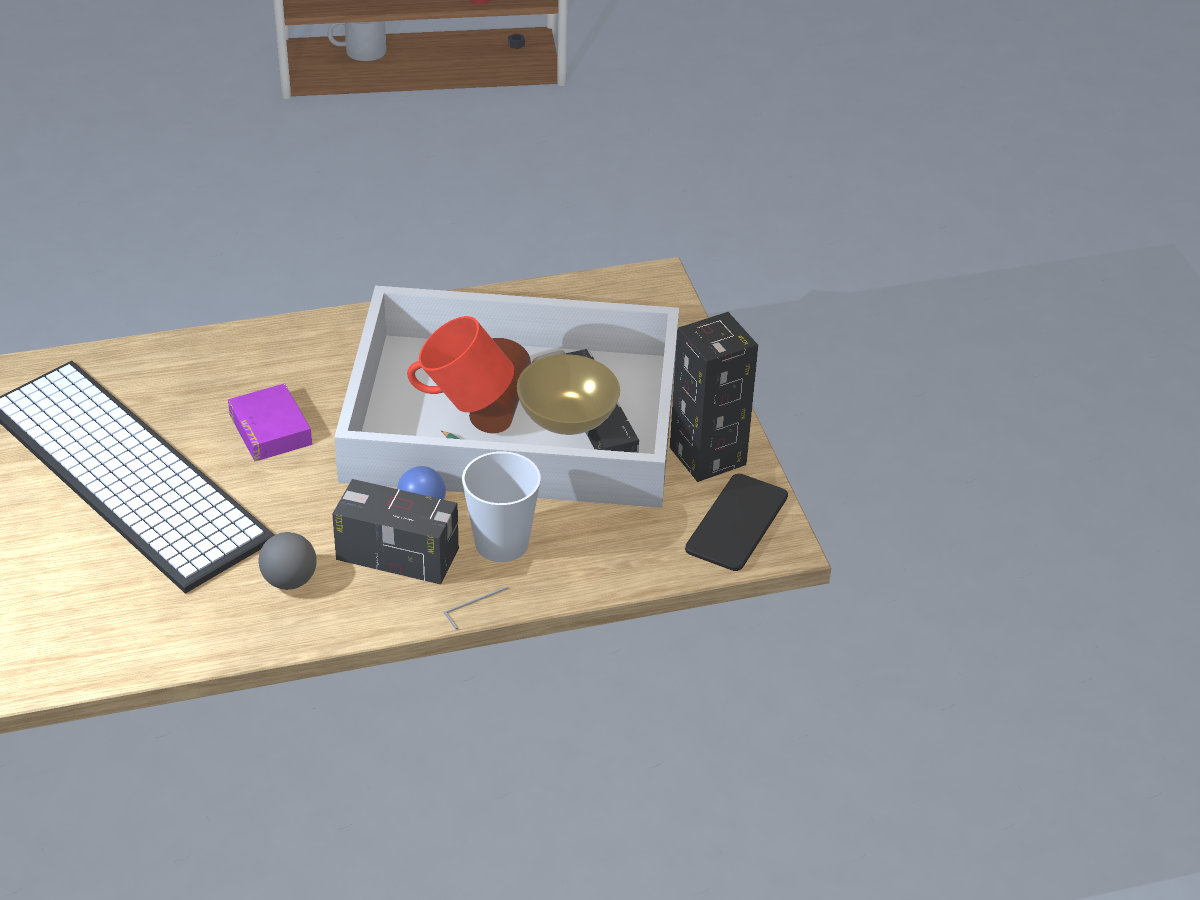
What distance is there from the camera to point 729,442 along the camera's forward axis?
8.400ft

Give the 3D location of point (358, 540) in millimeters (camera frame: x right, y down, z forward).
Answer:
(-282, 106, 2429)

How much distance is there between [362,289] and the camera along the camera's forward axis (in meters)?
3.82

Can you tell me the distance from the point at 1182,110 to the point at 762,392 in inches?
51.68

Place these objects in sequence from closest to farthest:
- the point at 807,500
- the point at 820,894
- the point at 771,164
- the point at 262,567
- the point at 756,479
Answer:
the point at 262,567 → the point at 756,479 → the point at 820,894 → the point at 807,500 → the point at 771,164

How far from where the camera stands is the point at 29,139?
414.8 centimetres

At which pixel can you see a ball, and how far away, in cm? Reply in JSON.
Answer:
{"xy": [287, 560], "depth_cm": 238.1}

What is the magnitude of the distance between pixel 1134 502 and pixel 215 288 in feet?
5.49

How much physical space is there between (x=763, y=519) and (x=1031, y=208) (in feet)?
5.77

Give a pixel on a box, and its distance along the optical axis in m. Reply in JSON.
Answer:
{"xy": [396, 531], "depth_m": 2.400}

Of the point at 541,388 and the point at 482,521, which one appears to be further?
the point at 541,388

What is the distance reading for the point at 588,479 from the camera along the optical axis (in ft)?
8.28

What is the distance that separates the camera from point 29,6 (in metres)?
4.52

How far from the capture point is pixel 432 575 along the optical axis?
2.43 meters

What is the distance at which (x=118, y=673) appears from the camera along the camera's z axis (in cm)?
232.4

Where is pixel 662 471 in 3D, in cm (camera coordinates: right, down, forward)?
(7.5, 2.6, 250.4)

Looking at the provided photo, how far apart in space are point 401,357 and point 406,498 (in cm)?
35.5

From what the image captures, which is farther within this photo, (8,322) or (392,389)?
(8,322)

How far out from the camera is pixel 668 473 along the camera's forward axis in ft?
8.50
